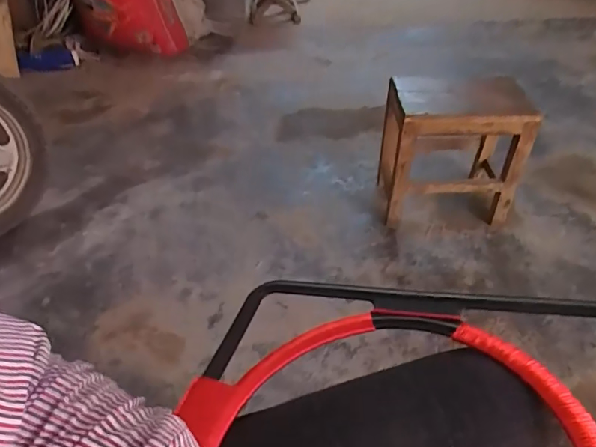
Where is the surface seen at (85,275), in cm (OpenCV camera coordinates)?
(-42.7, 10.4, 96.0)

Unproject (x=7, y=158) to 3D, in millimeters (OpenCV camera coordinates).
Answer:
(-690, -155, 1134)

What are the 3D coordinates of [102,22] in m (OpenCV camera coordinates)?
(-0.879, -0.905, 2.152)

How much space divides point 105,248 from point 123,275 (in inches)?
5.37

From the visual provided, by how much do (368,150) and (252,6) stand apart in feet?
3.96

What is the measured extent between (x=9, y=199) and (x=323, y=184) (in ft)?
2.51

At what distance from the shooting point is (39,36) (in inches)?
83.12

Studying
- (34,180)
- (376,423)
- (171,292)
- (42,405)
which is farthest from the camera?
(34,180)

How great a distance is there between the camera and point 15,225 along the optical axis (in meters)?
1.16

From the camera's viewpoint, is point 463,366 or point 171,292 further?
point 171,292

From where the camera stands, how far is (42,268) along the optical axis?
1021 millimetres

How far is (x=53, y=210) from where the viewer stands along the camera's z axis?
1.19 meters

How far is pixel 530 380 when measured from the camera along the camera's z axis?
0.33 m

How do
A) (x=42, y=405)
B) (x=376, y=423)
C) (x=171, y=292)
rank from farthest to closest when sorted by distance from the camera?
(x=171, y=292) > (x=376, y=423) > (x=42, y=405)

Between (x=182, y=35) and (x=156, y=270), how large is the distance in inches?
59.87

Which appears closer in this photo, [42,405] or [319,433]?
[42,405]

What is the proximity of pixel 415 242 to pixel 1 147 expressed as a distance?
0.99 m

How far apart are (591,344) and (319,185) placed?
2.301 ft

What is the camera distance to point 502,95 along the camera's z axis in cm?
99.8

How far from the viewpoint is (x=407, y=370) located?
1.206 ft

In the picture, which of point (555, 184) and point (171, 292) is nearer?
point (171, 292)

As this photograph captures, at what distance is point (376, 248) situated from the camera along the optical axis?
108.9 centimetres

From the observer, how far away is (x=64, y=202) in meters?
1.20
